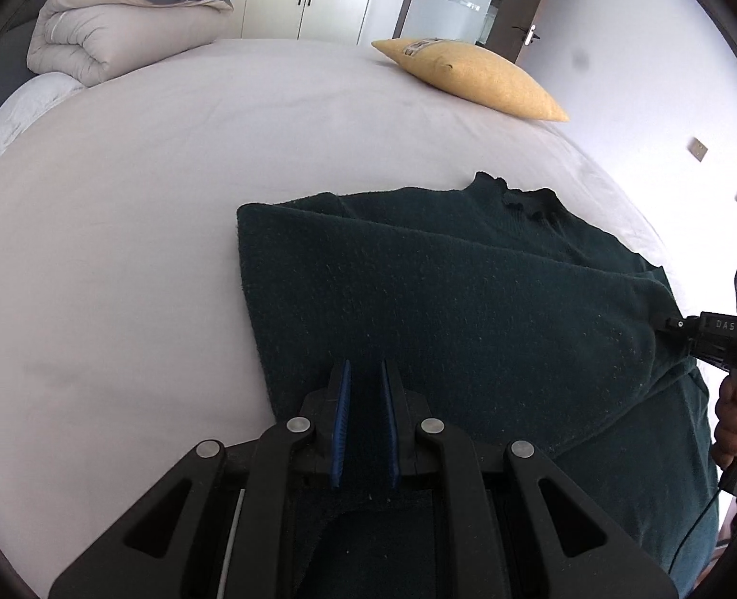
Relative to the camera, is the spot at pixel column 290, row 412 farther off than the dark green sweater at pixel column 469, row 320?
no
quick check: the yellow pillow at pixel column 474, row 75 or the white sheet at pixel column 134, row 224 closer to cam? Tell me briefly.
The white sheet, I think.
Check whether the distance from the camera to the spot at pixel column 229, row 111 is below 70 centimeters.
yes
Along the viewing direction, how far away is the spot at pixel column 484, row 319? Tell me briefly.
That's 15.1 centimeters.
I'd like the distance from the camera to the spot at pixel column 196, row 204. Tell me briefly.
18.4 centimeters, roughly.
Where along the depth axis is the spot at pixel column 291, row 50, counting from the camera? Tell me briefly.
About 57.2 centimeters.
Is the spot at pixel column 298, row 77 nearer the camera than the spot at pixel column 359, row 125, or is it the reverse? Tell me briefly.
The closer one is the spot at pixel column 359, row 125.
